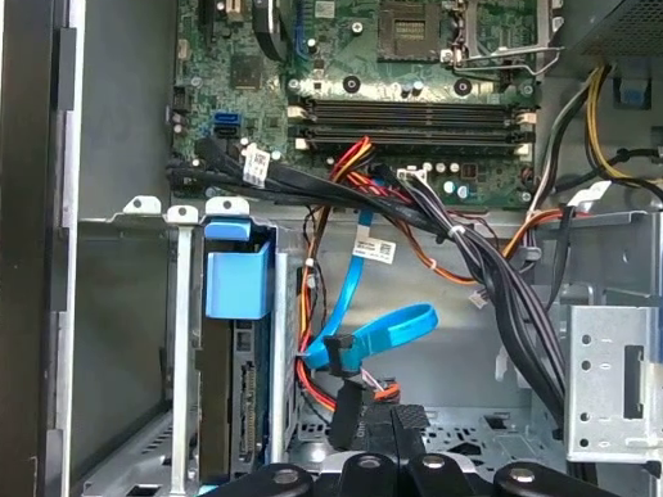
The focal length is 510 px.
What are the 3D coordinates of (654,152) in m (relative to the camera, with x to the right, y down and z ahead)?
(0.221, -0.066, 0.333)

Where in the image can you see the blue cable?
[382, 333]

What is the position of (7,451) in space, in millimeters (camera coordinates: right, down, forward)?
(-118, 74, 192)

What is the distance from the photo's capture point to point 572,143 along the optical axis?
0.338 metres

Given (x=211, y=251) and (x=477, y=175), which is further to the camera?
(x=477, y=175)

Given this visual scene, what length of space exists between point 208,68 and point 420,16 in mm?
148

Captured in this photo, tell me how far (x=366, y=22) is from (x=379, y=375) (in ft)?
0.798

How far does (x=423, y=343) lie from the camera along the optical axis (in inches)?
14.04

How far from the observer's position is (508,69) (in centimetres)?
32.6

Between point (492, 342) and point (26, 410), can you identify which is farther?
point (492, 342)

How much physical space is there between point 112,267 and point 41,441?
0.106 m

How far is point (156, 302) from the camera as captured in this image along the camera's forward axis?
34.0cm

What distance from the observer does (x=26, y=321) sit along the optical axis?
192 mm

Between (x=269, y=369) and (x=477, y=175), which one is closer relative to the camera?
(x=269, y=369)

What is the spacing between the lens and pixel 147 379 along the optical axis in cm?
32.2

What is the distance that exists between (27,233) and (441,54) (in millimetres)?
265

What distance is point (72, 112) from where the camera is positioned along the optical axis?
0.644ft

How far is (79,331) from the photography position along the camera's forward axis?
24.8 cm
